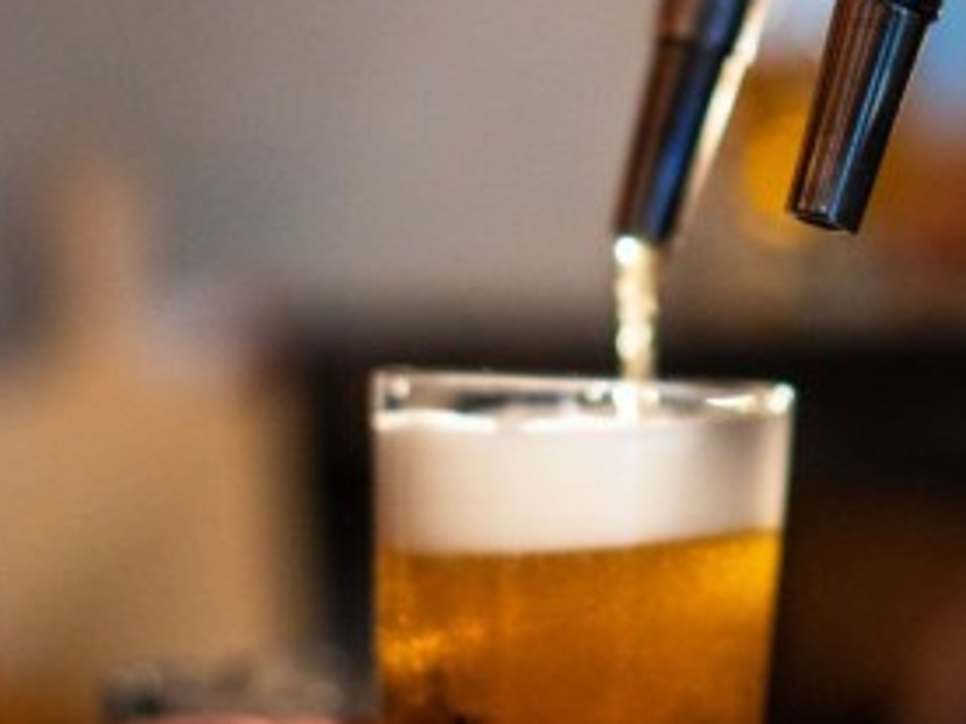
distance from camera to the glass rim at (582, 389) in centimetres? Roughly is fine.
Looks like 100 centimeters.
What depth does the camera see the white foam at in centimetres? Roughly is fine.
Depth: 97 centimeters.
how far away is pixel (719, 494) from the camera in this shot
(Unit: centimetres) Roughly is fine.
It's roughly 98 centimeters from the lens.
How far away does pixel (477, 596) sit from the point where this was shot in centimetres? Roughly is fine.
Close to 97 centimeters.
